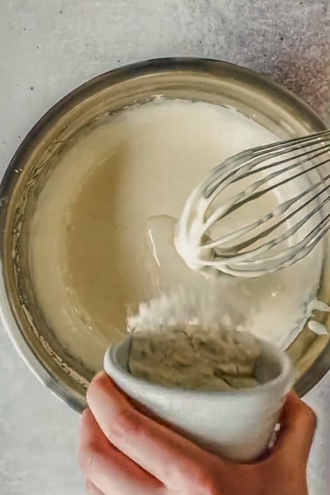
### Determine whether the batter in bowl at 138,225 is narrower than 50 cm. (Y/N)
Y

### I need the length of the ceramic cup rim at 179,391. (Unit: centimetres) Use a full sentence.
Measured end to end, the ceramic cup rim at 179,391 is approximately 8.3 cm.

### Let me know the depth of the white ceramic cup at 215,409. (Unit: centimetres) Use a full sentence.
From the viewpoint of this photo, the white ceramic cup at 215,409 is 37.2 cm away.

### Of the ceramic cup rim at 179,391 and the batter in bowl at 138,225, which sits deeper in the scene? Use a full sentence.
Of the ceramic cup rim at 179,391 and the batter in bowl at 138,225, the more distant from the viewpoint is the batter in bowl.

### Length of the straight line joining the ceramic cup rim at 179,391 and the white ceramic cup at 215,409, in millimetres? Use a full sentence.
Taking depth into account, the ceramic cup rim at 179,391 and the white ceramic cup at 215,409 are 17 mm apart.

